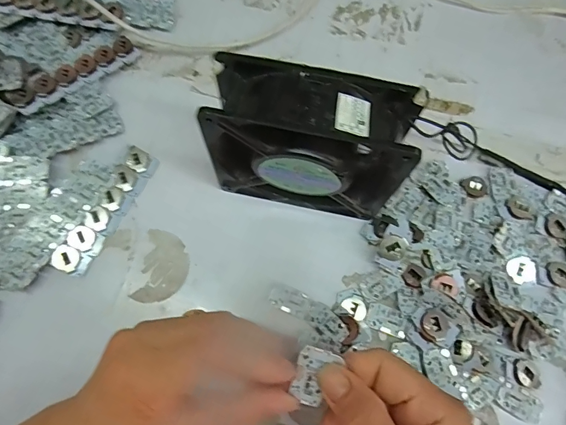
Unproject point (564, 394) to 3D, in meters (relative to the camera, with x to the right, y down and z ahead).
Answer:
(0.191, 0.123, 0.284)

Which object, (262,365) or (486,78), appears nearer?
(262,365)

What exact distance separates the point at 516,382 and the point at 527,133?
195mm

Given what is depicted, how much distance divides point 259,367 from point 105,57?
0.940 ft

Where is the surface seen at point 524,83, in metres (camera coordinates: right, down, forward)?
(0.205, -0.110, 0.356)

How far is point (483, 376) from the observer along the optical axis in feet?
0.926

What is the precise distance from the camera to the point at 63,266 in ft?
0.963

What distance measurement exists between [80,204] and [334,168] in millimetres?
193

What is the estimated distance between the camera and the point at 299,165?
24.8cm

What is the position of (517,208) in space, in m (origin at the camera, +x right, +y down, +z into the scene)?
(0.176, -0.003, 0.314)

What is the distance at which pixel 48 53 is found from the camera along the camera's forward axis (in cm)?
33.8

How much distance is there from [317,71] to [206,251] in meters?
0.158

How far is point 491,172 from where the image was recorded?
12.91 inches

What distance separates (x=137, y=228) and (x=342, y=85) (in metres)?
0.189

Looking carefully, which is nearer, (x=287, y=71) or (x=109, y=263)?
(x=287, y=71)

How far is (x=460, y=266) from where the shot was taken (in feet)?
0.986

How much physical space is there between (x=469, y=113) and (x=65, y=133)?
33.2cm

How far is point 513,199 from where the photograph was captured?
317 millimetres

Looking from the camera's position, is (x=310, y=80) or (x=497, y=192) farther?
(x=497, y=192)

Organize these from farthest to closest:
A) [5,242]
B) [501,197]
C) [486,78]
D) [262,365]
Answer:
[486,78], [501,197], [5,242], [262,365]

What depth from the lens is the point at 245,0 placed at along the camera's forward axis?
37.9 cm

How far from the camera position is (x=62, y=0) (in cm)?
34.3

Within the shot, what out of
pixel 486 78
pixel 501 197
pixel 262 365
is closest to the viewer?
pixel 262 365
